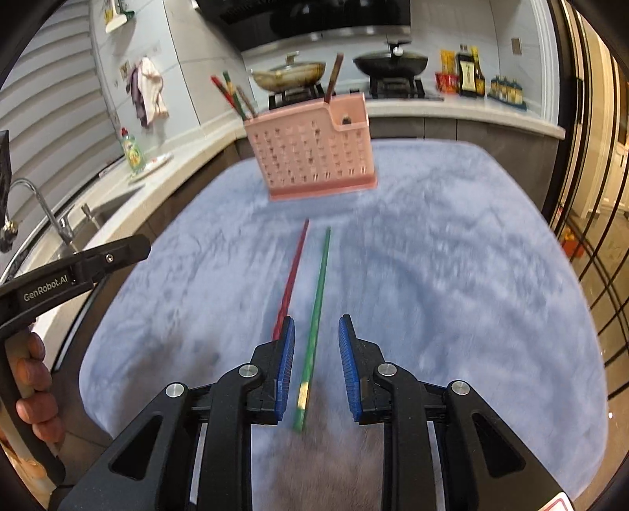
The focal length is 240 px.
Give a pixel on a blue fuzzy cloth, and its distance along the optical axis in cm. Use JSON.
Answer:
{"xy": [452, 256], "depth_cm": 23.3}

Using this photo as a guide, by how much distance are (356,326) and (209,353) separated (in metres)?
0.147

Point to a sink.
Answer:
(106, 208)

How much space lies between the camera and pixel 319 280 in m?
0.254

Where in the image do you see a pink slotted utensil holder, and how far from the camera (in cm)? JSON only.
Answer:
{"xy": [315, 157], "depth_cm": 33.8}

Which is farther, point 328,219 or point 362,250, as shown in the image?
point 328,219

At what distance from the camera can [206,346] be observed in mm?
223

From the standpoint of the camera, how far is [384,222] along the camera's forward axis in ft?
0.970

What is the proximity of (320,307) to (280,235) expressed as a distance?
0.138 m

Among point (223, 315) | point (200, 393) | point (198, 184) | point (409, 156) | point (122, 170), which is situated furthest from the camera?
point (122, 170)

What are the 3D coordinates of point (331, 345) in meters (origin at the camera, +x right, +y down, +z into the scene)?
(0.013, 0.069, 0.199)

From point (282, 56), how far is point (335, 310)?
1.382m

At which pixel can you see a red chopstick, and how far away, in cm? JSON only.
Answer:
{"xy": [293, 275], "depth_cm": 26.5}

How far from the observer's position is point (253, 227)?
358mm

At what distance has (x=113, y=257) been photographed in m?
0.108

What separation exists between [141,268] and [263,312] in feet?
0.956

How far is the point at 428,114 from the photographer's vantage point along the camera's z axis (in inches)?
24.19

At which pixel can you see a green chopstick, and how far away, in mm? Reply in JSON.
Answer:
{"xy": [319, 291], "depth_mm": 243}

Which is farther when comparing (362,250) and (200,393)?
(362,250)

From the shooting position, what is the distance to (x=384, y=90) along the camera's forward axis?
79.3 centimetres

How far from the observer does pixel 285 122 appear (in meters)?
0.300

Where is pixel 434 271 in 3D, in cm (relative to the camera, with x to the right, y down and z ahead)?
(11.9, 0.7, 22.5)
